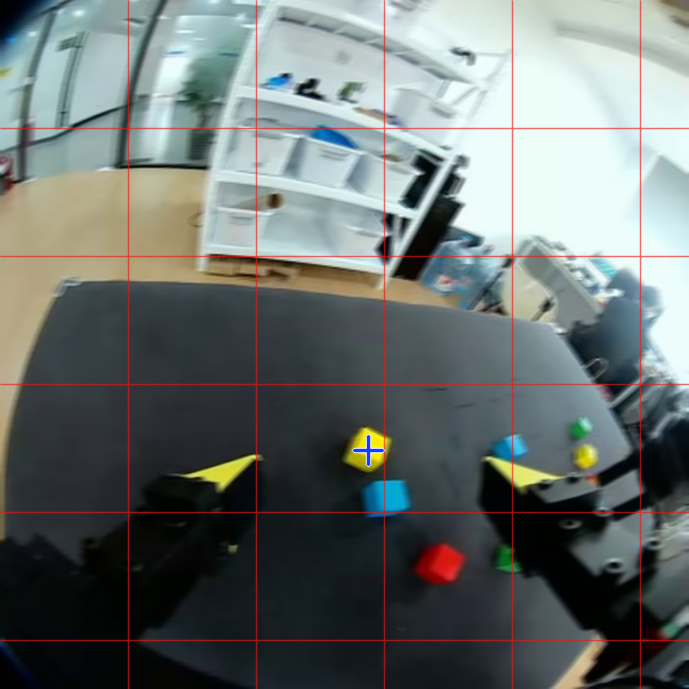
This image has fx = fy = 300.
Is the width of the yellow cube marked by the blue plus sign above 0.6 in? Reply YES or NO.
YES.
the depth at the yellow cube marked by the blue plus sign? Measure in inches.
10.9 in.
